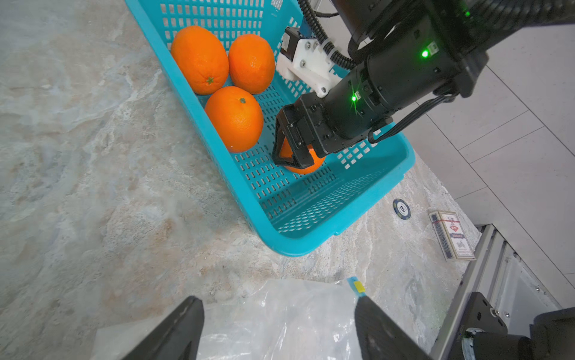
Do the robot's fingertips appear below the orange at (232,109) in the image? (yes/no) yes
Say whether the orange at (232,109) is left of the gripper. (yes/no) yes
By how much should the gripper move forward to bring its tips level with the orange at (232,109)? around 19.8 cm
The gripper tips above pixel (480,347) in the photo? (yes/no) yes
